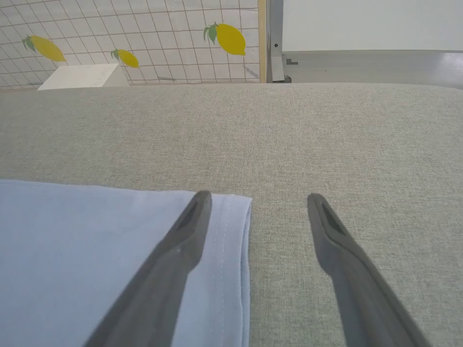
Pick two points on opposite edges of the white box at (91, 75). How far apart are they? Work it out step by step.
Physical size ≈ 24.0 cm
Opposite edges: (48, 78), (124, 74)
Size in the image = √((124 - 48)² + (78 - 74)²) = 76 px
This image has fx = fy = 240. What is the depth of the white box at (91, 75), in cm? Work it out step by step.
Depth = focal length × physical size / size in the image = 240 × 24.0 / 76 = 75.8 cm
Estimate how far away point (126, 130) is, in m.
0.249
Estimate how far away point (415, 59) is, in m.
0.907
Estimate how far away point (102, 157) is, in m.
0.224
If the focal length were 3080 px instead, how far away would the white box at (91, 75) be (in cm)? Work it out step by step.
Depth = focal length × physical size / size in the image = 3080 × 24.0 / 76 = 972.6 cm
